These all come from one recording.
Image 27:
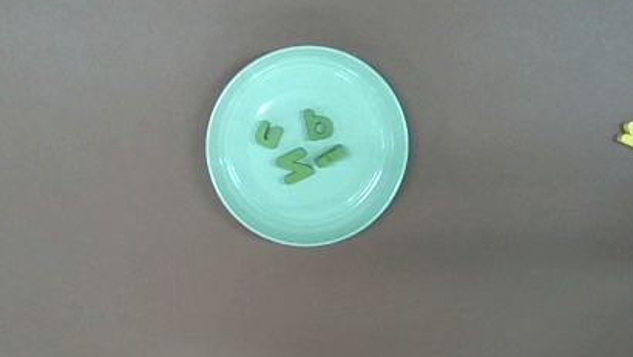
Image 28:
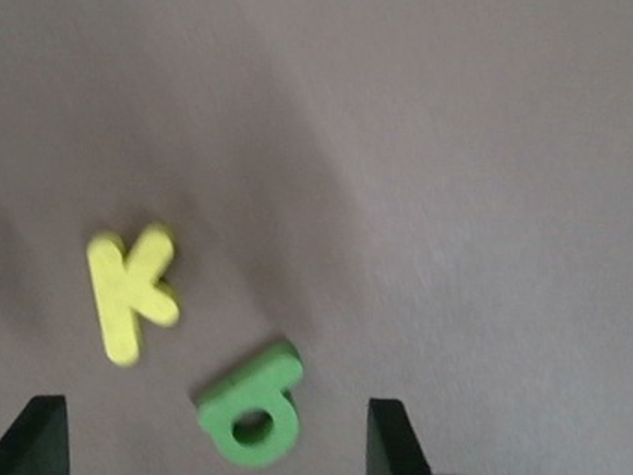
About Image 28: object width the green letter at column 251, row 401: 2.8 cm
